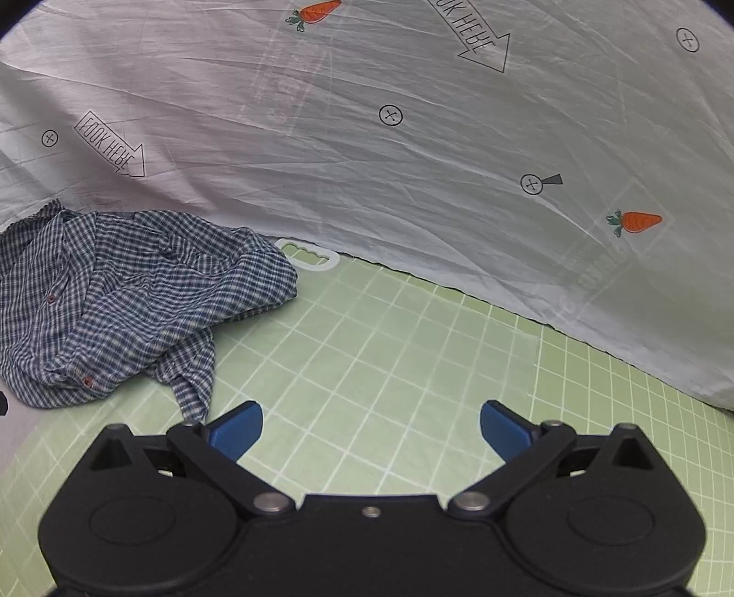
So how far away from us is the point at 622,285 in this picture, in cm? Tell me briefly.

Its depth is about 36.6 centimeters.

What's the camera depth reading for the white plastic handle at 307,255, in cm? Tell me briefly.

45.8 centimeters or so.

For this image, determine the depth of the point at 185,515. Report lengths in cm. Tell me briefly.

It's about 4.6 centimeters away.

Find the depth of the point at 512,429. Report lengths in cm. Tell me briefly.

It's 10.0 centimeters away.

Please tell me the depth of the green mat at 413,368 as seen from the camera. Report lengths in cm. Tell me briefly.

Maybe 35.1 centimeters.

